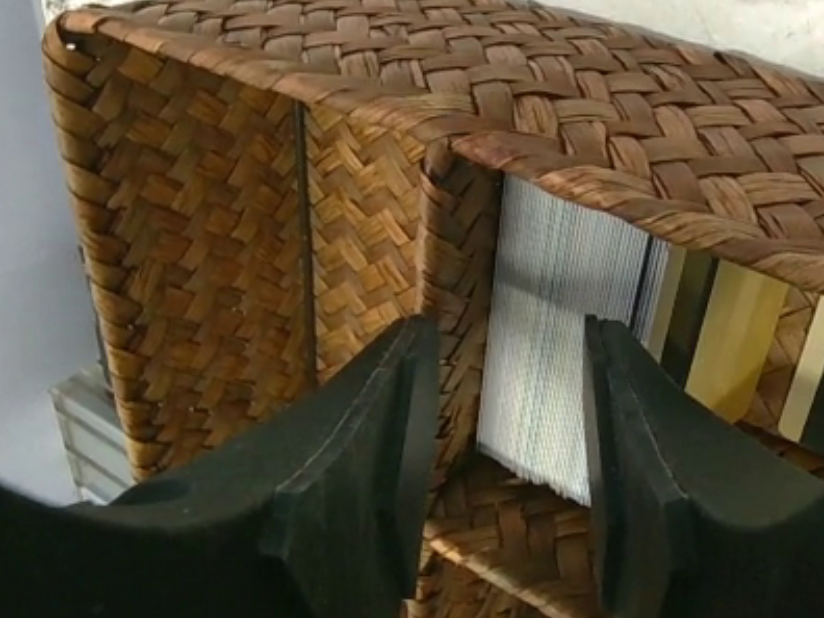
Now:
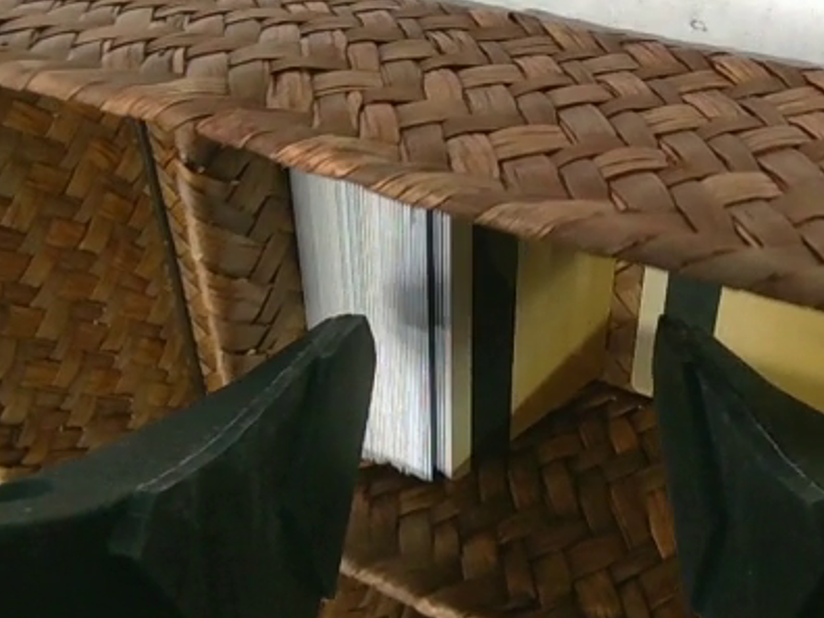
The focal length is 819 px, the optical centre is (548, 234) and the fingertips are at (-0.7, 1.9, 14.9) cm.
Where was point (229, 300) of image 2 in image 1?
[439, 312]
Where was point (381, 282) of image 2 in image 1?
[579, 309]
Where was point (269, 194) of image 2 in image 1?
[481, 211]
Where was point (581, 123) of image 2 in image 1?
out of view
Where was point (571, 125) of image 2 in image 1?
[815, 176]
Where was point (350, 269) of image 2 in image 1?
[548, 292]
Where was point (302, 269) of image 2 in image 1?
[495, 286]
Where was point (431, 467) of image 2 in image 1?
[589, 492]
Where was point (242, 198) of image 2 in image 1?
[462, 213]
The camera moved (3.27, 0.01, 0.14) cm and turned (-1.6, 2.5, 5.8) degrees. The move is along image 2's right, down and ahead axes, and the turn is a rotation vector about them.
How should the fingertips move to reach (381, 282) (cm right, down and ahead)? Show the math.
Match in image 1: (579, 309)
Lens distortion: small
With the camera's turn undone = (579, 309) rotated by (1.6, -2.5, -5.8) degrees = (550, 284)
Shift in x = 550 − 381 = 169 px
Pixels from centre = 550 − 548 = 2 px
Depth = (focal length × move right − pixels from centre × move ahead) ÷ shift = (819 × 3.27 − 2 × 0.14) ÷ 169 = (2678.13 − 0.28) ÷ 169 = 2677.85 ÷ 169 = 15.8 cm
Right of the camera = (x − centre x) × depth ÷ focal length = (381 − 548) × 15.8 ÷ 819 = -3.2 cm
Down from the camera = (y − centre y) × depth ÷ focal length = (282 − 234) × 15.8 ÷ 819 = 0.9 cm
From the fingertips = (right, down, depth) − fingertips = (-3.2, 0.9, 15.8) − (-0.7, 1.9, 14.9) = (-2.5, -1.0, 0.9) cm
Would the fingertips close on that exact spot? maybe
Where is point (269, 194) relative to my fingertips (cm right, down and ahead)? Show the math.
Match in image 1: (481, 211)
Lens distortion: small
With the camera's turn undone = (481, 211) rotated by (1.6, -2.5, -5.8) degrees = (442, 197)
Shift in x = 442 − 269 = 173 px
Pixels from centre = 442 − 548 = -106 px
Depth = (focal length × move right − pixels from centre × move ahead) ÷ shift = (819 × 3.27 − (-106) × 0.14) ÷ 173 = (2678.13 − (-14.84)) ÷ 173 = 2692.97 ÷ 173 = 15.6 cm
Right of the camera = (x − centre x) × depth ÷ focal length = (269 − 548) × 15.6 ÷ 819 = -5.3 cm
Down from the camera = (y − centre y) × depth ÷ focal length = (194 − 234) × 15.6 ÷ 819 = -0.8 cm
From the fingertips = (right, down, depth) − fingertips = (-5.3, -0.8, 15.6) − (-0.7, 1.9, 14.9) = (-4.6, -2.7, 0.7) cm
Would the fingertips close on that exact spot? no
